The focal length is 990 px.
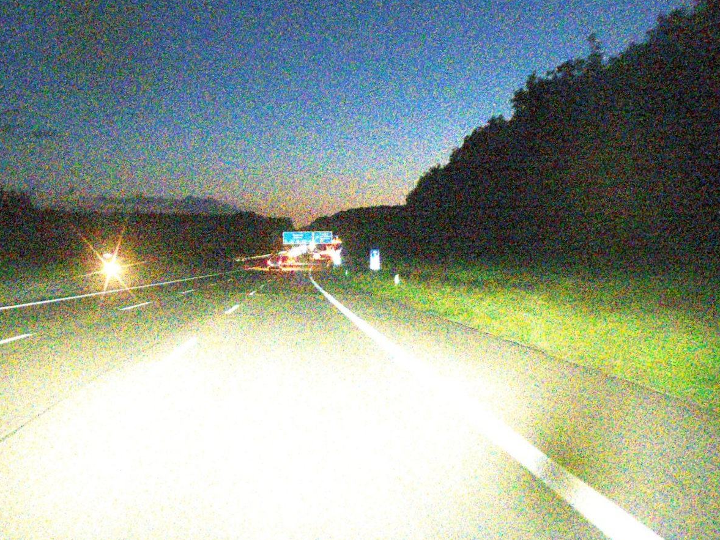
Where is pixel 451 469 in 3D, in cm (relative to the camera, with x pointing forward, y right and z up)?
(777, 71, -148)

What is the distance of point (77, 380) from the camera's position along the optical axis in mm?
13004

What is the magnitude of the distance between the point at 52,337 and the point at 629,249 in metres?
19.6

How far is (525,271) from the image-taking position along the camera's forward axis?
41.3 meters

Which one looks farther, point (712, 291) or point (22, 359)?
point (712, 291)

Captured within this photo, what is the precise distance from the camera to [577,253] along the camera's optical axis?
122 ft

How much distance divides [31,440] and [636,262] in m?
22.7

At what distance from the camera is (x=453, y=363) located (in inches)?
651

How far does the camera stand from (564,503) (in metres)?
6.69

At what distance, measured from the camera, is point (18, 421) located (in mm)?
9466

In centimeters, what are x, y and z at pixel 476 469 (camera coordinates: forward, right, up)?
(780, 90, -149)

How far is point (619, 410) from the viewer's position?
11322 millimetres

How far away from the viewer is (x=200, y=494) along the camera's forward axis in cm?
671

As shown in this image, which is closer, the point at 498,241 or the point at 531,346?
the point at 531,346

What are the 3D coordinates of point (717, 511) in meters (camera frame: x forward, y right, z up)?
(6.61, 2.33, -1.50)

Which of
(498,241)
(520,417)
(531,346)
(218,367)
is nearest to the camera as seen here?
(520,417)

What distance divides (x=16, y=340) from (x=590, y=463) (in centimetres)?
1422

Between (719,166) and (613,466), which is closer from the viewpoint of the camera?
(613,466)

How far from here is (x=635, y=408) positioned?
11511 millimetres

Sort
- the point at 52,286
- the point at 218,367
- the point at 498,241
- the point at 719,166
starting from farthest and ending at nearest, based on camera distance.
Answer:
the point at 498,241, the point at 52,286, the point at 719,166, the point at 218,367

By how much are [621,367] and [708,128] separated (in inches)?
1063

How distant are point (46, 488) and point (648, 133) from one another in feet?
160

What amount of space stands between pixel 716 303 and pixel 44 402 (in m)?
14.4
